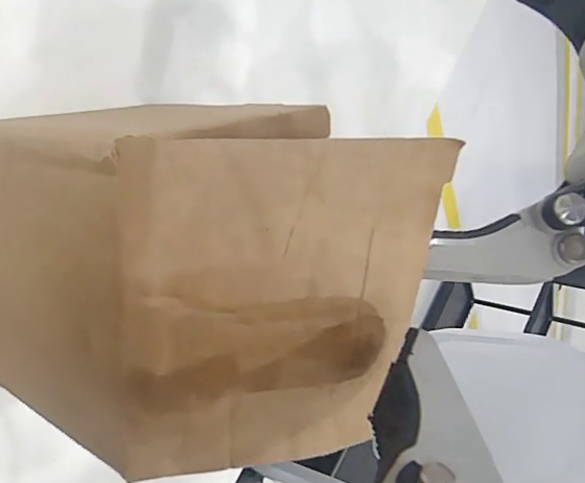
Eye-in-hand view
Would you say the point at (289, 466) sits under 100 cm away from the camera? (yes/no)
yes
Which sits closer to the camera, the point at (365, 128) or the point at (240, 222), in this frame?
the point at (240, 222)
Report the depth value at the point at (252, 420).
11.4 cm
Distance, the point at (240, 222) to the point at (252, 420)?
4.7 cm
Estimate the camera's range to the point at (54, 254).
10.5 cm
